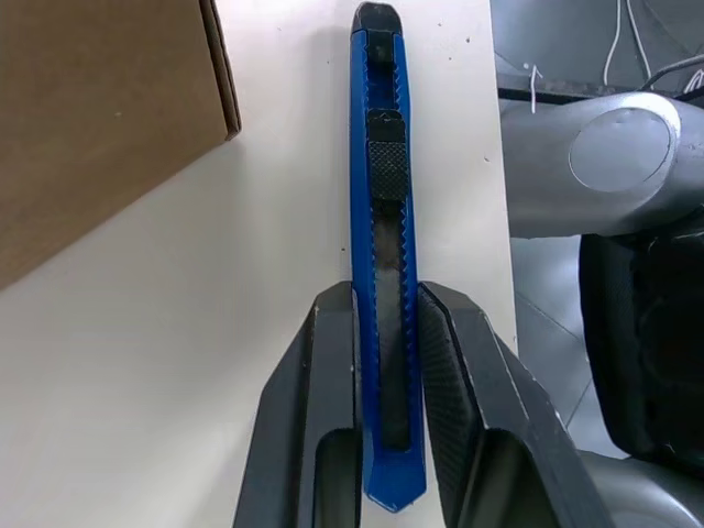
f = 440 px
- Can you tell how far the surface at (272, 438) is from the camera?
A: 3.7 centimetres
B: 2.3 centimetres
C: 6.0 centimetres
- C
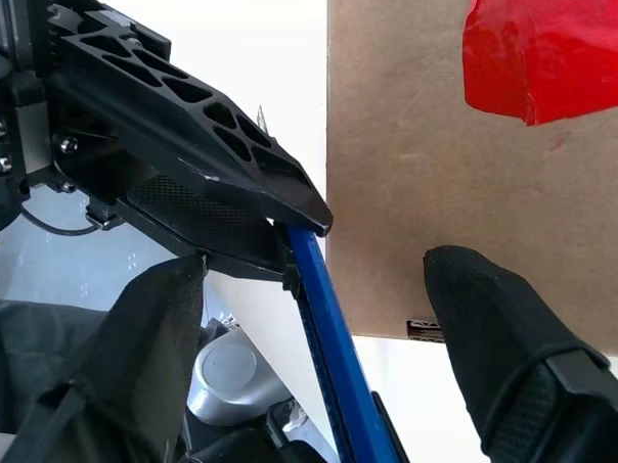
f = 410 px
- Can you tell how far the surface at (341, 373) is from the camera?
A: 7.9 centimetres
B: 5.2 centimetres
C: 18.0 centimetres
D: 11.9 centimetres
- A
